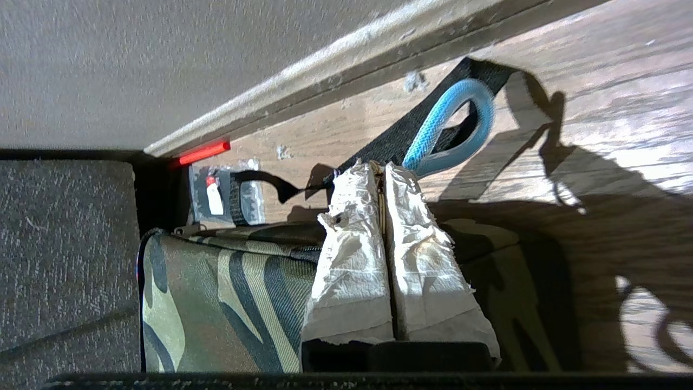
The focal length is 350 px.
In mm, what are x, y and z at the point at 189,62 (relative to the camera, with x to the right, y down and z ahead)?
(-124, -105, 272)

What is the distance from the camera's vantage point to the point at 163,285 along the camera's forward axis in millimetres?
246

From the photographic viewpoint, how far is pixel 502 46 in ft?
0.795

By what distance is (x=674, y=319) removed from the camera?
19.9 cm

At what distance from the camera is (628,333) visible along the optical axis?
0.214m

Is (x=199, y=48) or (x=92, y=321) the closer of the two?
(x=199, y=48)

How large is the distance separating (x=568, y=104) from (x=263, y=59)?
22.4 centimetres

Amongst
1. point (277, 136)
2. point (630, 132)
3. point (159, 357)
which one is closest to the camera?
point (630, 132)

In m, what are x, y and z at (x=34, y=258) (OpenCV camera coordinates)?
(-0.421, 0.083, 0.465)

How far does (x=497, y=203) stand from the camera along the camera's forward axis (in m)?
0.265

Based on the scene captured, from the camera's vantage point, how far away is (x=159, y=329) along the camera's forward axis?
265mm

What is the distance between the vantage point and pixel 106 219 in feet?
1.718

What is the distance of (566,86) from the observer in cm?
22.2

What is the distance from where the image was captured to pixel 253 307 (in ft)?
0.528

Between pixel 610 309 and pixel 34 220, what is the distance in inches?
25.25

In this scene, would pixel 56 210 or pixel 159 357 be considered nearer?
pixel 159 357

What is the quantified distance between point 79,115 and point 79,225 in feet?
0.666

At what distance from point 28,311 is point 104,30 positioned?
0.447m

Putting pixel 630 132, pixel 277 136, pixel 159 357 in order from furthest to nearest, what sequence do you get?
1. pixel 277 136
2. pixel 159 357
3. pixel 630 132

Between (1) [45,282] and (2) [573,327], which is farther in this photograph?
(1) [45,282]

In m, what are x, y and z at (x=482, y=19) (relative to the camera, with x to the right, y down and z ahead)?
(0.085, -0.112, 0.220)

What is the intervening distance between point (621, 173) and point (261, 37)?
0.813 feet

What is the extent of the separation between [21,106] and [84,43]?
17.0 cm
